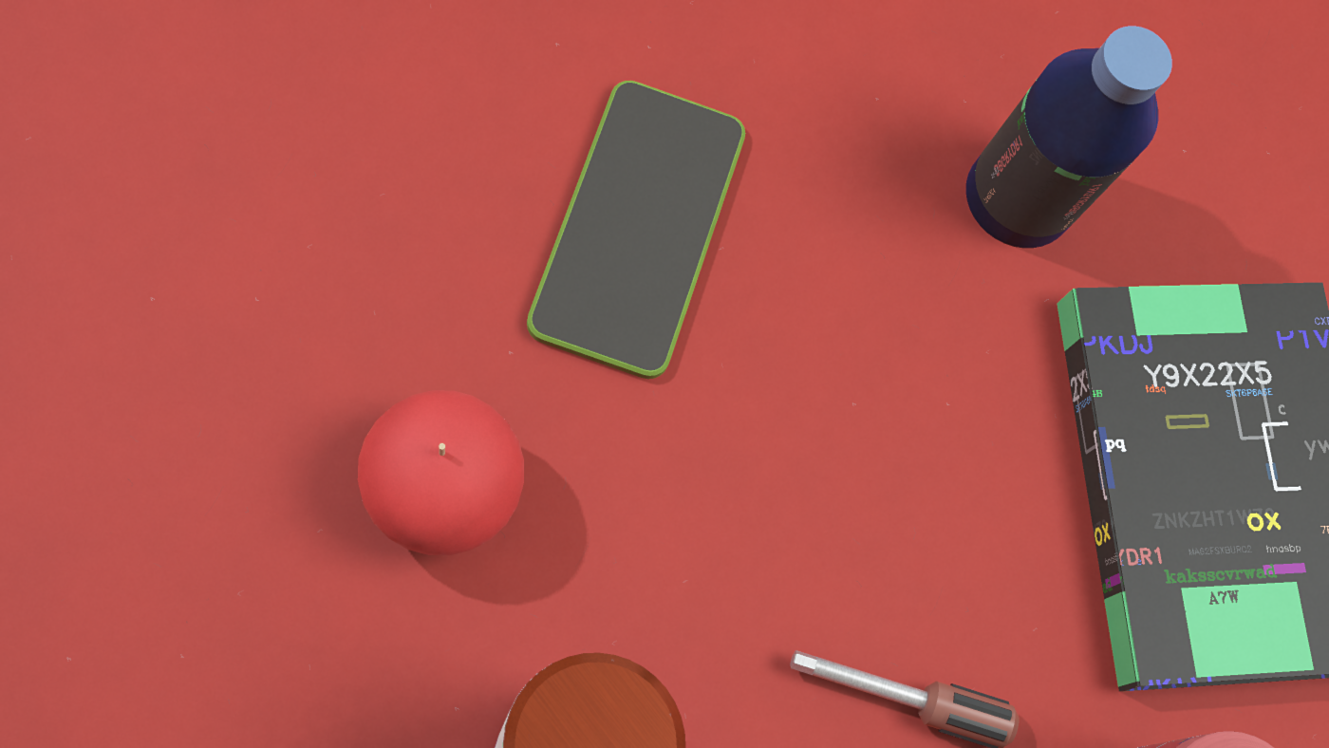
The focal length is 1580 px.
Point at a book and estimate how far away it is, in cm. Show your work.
Location: (1207, 476)
Edges: (1192, 285), (1204, 686)
Size in pixels = sqrt((1204 - 1192)**2 + (686 - 285)**2) = 401 px
Physical size ~ 19.3 cm
Distance from the camera = focal length * physical size / size in pixels = 1580 * 19.3 / 401 = 76.0 cm
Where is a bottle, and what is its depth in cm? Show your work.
Location: (1069, 139)
Edges: (1027, 92), (1117, 176)
Size in pixels = sqrt((1117 - 1027)**2 + (176 - 92)**2) = 123 px
Physical size ~ 5.5 cm
Distance from the camera = focal length * physical size / size in pixels = 1580 * 5.5 / 123 = 70.7 cm
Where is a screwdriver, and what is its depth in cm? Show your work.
Location: (931, 702)
Edges: (792, 658), (1016, 730)
Size in pixels = sqrt((1016 - 792)**2 + (730 - 658)**2) = 235 px
Physical size ~ 10.3 cm
Distance from the camera = focal length * physical size / size in pixels = 1580 * 10.3 / 235 = 69.3 cm
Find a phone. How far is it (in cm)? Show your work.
Location: (637, 230)
Edges: (569, 205), (706, 253)
Size in pixels = sqrt((706 - 569)**2 + (253 - 205)**2) = 145 px
Physical size ~ 6.9 cm
Distance from the camera = focal length * physical size / size in pixels = 1580 * 6.9 / 145 = 75.2 cm
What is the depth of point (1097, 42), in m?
0.828
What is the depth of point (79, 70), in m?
0.744
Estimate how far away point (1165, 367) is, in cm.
75.1
